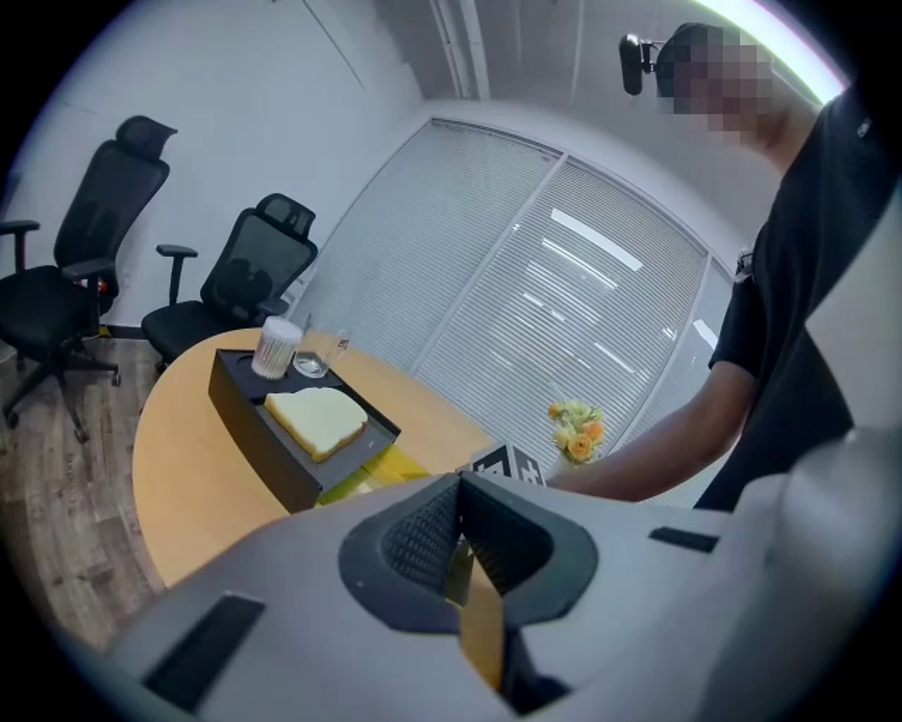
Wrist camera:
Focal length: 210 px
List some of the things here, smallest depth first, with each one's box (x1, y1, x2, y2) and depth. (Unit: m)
white ribbed cup: [251, 316, 302, 379], 0.240 m
white bread slice: [265, 388, 368, 463], 0.252 m
clear glass mug: [293, 314, 350, 378], 0.323 m
yellow flower bouquet: [548, 400, 605, 464], 0.333 m

